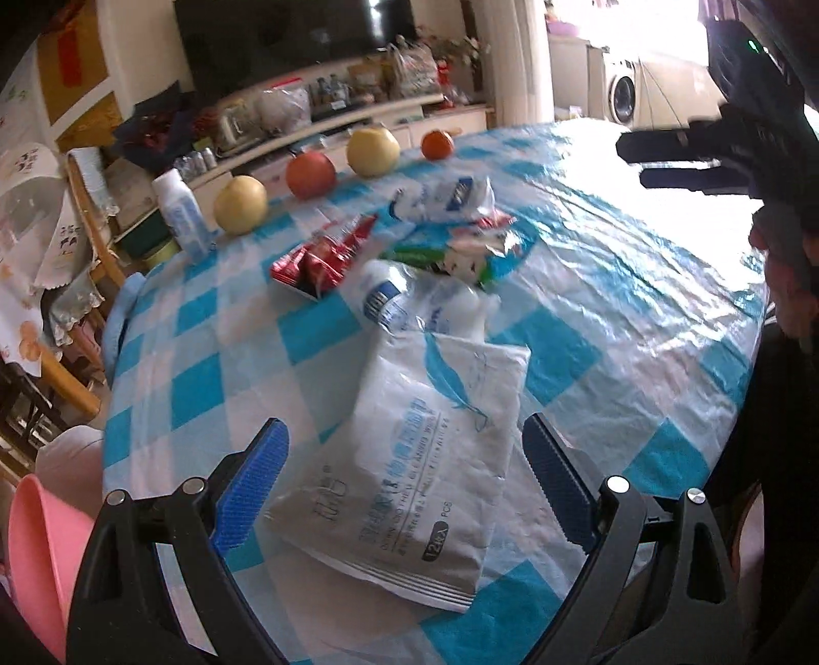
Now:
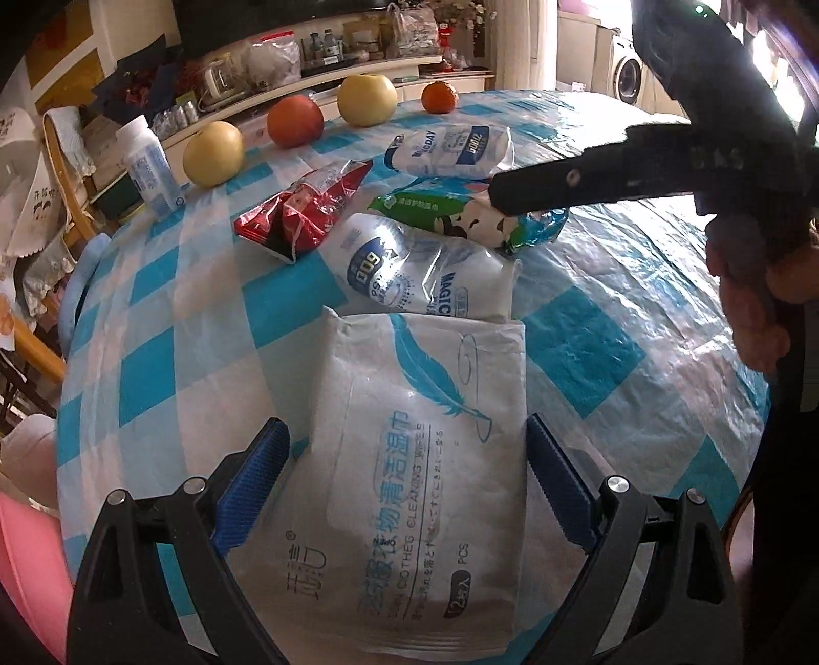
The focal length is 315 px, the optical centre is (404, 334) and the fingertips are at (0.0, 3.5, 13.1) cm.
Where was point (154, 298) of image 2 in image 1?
[199, 330]
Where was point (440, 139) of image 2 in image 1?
[433, 191]
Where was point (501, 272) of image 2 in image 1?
[478, 303]
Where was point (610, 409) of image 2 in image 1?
[568, 399]
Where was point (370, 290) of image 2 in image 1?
[379, 321]
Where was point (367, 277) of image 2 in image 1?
[377, 311]
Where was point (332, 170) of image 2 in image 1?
[346, 223]
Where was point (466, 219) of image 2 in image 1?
[448, 264]
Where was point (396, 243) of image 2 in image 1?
[402, 283]
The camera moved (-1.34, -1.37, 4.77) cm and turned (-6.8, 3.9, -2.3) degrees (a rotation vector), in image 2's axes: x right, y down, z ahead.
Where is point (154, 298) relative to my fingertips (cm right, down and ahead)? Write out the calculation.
In image 1: (199, 330)
Lens distortion: too large to triangulate
Estimated depth ≈ 18.9 cm
Right of the camera ≈ -19.7 cm
Down from the camera ≈ -2.8 cm
From the fingertips = (right, down, depth) - fingertips = (-19.7, -2.8, 18.9) - (0.0, 3.5, 13.1) = (-19.7, -6.3, 5.8) cm
Would closing now pinch that exact spot? no
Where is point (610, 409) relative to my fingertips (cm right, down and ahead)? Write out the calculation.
In image 1: (568, 399)
Lens distortion: too large to triangulate
Estimated depth ≈ 11.6 cm
Right of the camera ≈ 9.2 cm
Down from the camera ≈ 3.4 cm
From the fingertips = (right, down, depth) - fingertips = (9.2, 3.4, 11.6) - (0.0, 3.5, 13.1) = (9.2, -0.1, -1.5) cm
Would closing now pinch that exact spot? no
